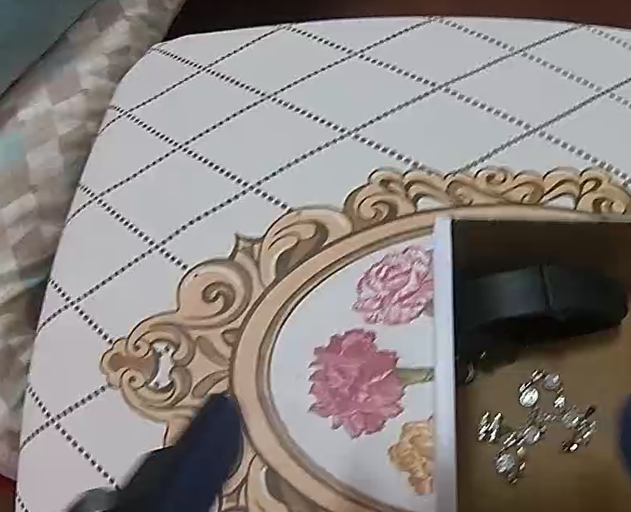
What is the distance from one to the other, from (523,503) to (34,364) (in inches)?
10.69

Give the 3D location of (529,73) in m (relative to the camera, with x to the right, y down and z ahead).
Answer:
(0.131, -0.118, 0.280)

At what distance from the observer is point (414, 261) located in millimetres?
242

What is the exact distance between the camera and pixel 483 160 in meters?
0.259

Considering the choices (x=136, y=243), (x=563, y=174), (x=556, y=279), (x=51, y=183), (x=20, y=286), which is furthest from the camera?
(x=51, y=183)

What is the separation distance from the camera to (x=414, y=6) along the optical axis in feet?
3.198

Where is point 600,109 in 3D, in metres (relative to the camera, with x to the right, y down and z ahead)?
(0.171, -0.092, 0.260)

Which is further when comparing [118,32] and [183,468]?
[118,32]

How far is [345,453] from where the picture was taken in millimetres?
210

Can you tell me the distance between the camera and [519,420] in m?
0.198

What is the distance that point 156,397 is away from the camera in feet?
0.783

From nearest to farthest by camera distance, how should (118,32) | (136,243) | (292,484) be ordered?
(292,484) → (136,243) → (118,32)

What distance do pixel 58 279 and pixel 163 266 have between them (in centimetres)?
7.7

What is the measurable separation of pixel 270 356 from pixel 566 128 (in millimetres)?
208

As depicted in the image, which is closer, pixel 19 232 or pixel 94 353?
pixel 94 353

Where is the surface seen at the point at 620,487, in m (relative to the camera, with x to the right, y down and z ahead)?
(0.131, 0.106, 0.175)

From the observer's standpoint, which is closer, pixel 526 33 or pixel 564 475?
pixel 564 475

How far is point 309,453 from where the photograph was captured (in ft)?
0.700

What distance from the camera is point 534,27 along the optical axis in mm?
297

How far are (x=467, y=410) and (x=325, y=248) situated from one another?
0.348 ft

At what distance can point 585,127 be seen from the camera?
25.6cm

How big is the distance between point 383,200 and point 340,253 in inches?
1.45

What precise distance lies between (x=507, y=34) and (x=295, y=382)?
26.0 cm
